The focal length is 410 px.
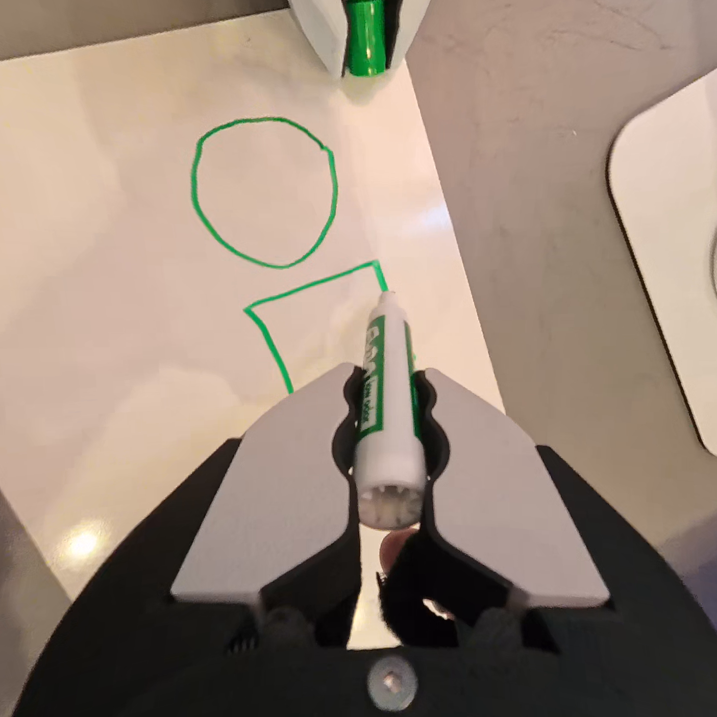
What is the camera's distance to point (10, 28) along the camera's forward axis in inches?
6.92

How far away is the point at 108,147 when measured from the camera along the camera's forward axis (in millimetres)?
183

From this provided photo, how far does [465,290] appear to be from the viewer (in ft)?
0.703

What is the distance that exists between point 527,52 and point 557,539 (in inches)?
9.42

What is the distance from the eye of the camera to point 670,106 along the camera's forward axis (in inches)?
8.94

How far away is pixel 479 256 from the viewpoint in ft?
0.706

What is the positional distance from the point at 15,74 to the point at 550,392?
273mm

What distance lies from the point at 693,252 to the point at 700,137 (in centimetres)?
6.3

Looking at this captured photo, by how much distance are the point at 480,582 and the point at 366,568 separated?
6.70 inches

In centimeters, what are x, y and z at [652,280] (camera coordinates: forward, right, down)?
(23.3, 17.5, -4.5)

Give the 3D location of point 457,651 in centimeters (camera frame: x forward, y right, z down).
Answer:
(4.8, 1.3, 3.8)

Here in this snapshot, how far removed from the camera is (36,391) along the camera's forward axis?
18.2cm

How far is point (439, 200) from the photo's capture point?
0.687 feet

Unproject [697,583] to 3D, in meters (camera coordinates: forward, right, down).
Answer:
(0.259, 0.244, 0.161)

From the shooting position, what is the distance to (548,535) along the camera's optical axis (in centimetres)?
6.7

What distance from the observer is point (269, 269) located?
7.72 inches
